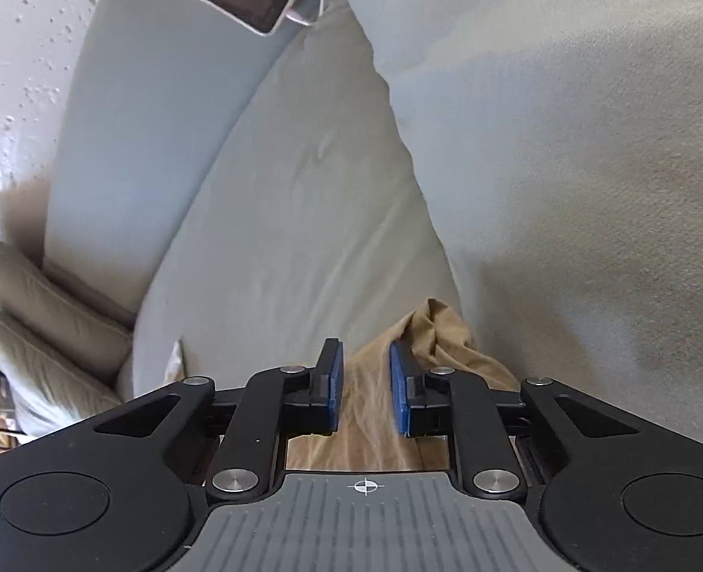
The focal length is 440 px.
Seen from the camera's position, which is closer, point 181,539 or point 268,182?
point 181,539

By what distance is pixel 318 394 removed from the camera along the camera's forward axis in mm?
92

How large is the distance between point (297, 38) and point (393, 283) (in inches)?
12.20

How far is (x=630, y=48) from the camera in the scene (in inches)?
3.35

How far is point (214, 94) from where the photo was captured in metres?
0.497

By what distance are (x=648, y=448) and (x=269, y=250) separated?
34.8 centimetres

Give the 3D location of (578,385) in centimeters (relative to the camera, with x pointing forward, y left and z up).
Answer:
(12.2, -7.0, -3.2)

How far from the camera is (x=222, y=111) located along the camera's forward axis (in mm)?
514

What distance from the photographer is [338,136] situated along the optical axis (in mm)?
322

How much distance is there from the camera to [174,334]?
0.587m

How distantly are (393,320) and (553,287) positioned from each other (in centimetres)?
12.8

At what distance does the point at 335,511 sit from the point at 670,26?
12.4cm

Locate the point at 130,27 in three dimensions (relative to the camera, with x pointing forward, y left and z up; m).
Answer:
(0.434, 0.284, 0.316)

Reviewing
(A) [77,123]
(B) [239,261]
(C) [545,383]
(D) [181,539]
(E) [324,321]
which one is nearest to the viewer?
(D) [181,539]

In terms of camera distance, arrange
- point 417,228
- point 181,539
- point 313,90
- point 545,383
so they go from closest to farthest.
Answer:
point 181,539, point 545,383, point 417,228, point 313,90

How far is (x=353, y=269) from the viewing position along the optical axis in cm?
28.3

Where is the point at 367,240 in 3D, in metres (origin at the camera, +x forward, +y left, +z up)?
(0.277, -0.010, 0.029)

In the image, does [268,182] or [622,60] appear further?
[268,182]

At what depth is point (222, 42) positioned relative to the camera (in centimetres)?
44.2

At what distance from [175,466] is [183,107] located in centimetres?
55.5

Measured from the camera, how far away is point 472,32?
0.474ft

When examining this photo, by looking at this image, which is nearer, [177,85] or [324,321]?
[324,321]

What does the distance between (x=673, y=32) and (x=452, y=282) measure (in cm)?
16.2
